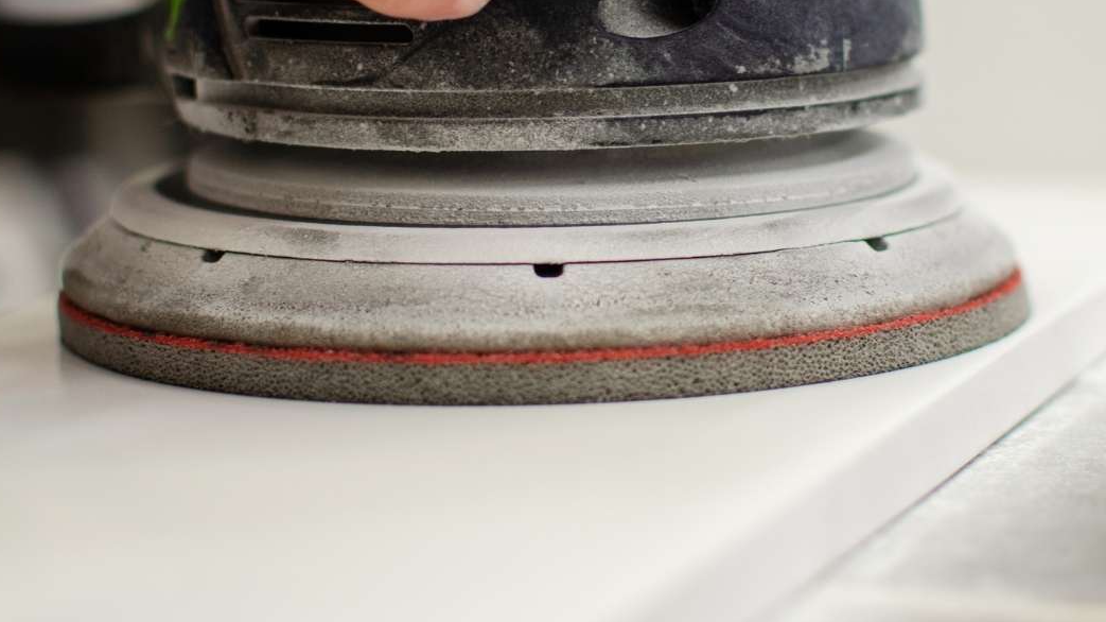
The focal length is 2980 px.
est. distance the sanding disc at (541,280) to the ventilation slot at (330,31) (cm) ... 5
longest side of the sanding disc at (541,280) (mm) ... 146
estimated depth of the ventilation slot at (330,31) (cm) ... 47
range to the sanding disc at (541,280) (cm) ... 45
